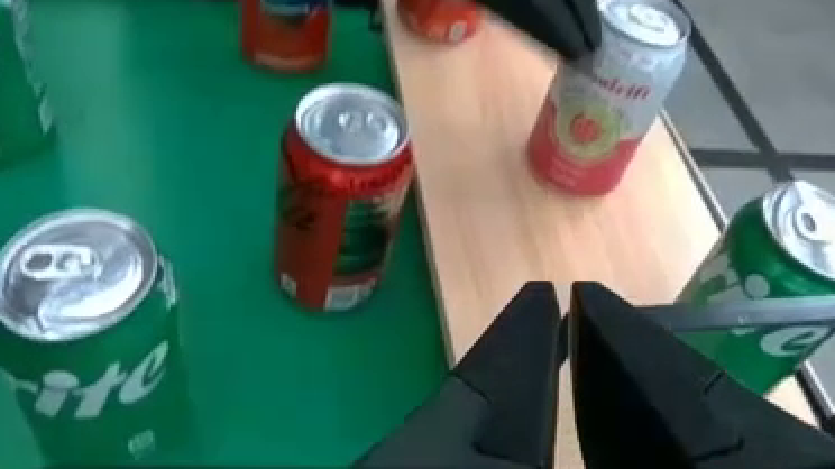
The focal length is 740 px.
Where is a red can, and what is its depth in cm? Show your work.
Position in the image: (344, 140)
Edge pixels: (279, 192), (402, 202)
Size in pixels = sqrt((402 - 279)^2 + (202 - 192)^2) = 123 px
Actual size: about 5.9 cm
Distance = focal length * actual size / size in pixels = 740 * 5.9 / 123 = 35.5 cm
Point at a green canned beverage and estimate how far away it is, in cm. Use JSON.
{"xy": [79, 308], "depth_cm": 25.0}
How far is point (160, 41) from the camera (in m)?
0.526
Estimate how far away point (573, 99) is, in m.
0.412
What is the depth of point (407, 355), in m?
0.409
